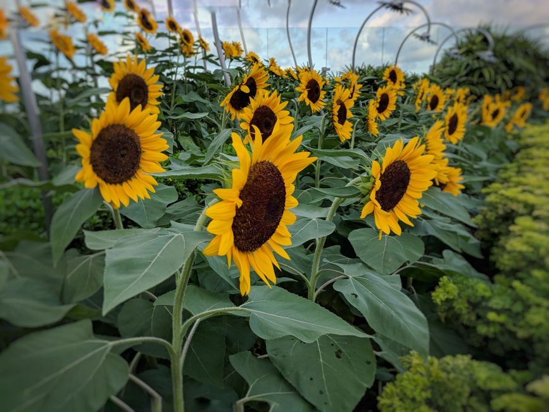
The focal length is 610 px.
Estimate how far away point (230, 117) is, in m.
0.87
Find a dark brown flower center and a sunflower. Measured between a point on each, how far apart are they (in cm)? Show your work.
Dark brown flower center: at (259, 206), depth ≈ 63.2 cm
Sunflower: at (258, 207), depth ≈ 63.1 cm
Offset across the image ≈ 0.1 cm
Depth offset = 63.2 - 63.1 = 0.1 cm
Distance = sqrt(offset across the image^2 + depth offset^2) = sqrt(0.1^2 + 0.1^2) = 0.1 cm
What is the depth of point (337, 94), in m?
0.99
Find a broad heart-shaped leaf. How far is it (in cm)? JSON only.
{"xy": [292, 316], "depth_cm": 70.1}
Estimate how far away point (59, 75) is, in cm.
56.6
